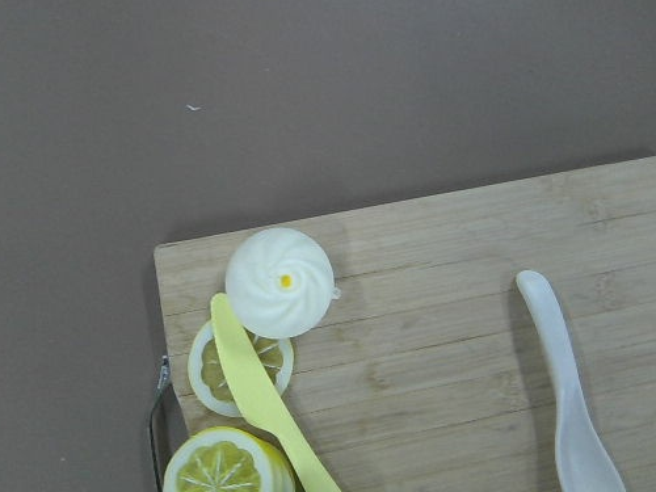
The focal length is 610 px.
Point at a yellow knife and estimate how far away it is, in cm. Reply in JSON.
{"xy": [257, 399], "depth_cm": 32.8}
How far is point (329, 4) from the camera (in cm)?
39.5
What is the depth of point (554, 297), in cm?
34.7
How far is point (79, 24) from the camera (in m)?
0.380
